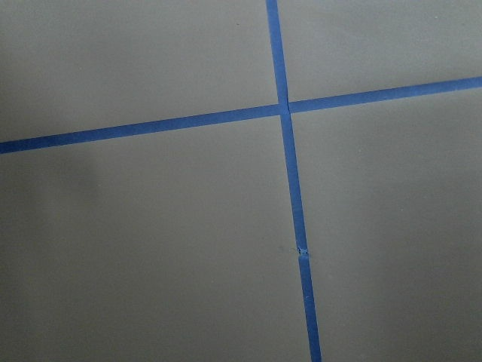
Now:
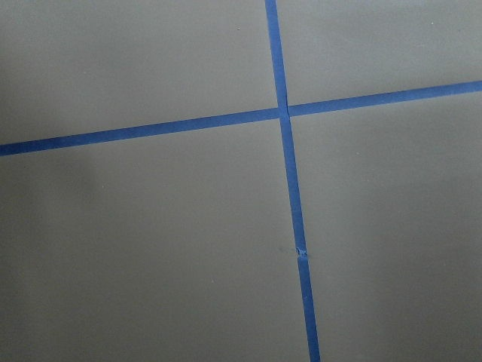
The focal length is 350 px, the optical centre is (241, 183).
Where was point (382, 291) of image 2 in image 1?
[384, 290]
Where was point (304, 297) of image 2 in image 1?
[305, 297]
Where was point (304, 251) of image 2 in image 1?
[305, 250]
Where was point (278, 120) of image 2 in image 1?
[278, 116]
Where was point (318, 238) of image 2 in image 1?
[319, 237]
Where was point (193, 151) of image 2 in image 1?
[192, 148]
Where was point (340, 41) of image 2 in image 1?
[342, 36]
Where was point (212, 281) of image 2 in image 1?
[211, 281]
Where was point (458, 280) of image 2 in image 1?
[461, 279]
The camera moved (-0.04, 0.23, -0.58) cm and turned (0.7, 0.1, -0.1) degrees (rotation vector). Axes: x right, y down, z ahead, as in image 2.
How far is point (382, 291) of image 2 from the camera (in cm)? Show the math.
Same point in image 1: (384, 290)
Lens distortion: small
Corrected for the turn = (384, 290) rotated by (-0.7, -0.1, 0.1) degrees = (384, 295)
Disparity in y = 295 - 291 = 4 px, too small to triangulate
Depth ≈ 33.7 cm
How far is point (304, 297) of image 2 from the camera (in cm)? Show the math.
Same point in image 1: (305, 297)
Lens distortion: small
Corrected for the turn = (305, 297) rotated by (-0.7, -0.1, 0.1) degrees = (304, 302)
Disparity in y = 302 - 297 = 5 px, too small to triangulate
Depth ≈ 33.5 cm
